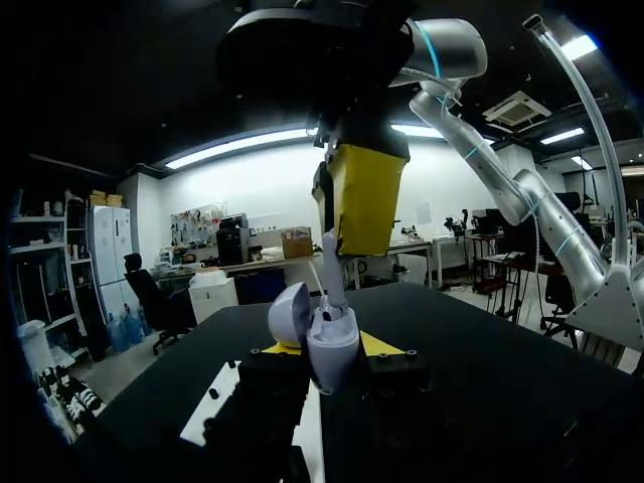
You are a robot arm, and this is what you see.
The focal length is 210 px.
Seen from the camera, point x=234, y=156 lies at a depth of 2.94 m.
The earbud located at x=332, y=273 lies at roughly 0.08 m from the camera.
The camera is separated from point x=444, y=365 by 0.24 m.
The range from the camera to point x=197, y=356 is 0.31 m.
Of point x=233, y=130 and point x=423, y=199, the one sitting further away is point x=423, y=199.
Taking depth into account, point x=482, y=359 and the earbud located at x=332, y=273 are 0.29 m apart.
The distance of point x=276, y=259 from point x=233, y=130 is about 2.07 m.
